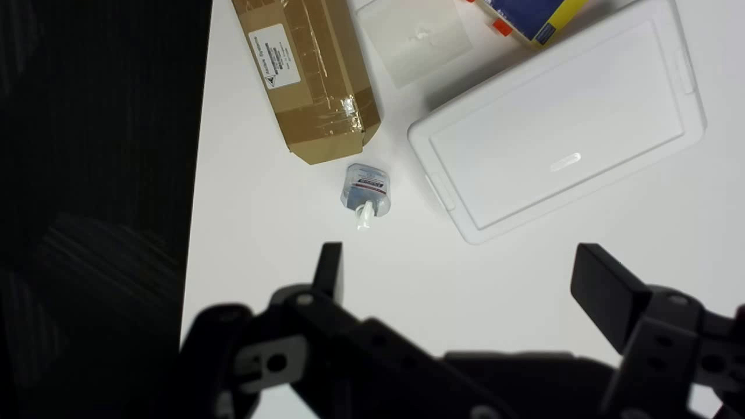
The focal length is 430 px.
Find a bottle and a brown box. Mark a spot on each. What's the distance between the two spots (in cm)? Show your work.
Bottle: pixel (365, 195), depth ≈ 60.8 cm
Brown box: pixel (301, 36), depth ≈ 55.9 cm
Offset across the image ≈ 22.3 cm
Depth offset = 60.8 - 55.9 = 4.9 cm
Total distance = √(offset across the image² + depth offset²) = √(22.3² + 4.9²) = 22.8 cm
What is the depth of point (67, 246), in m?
1.640
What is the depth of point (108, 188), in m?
1.540
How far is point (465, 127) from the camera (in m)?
0.549
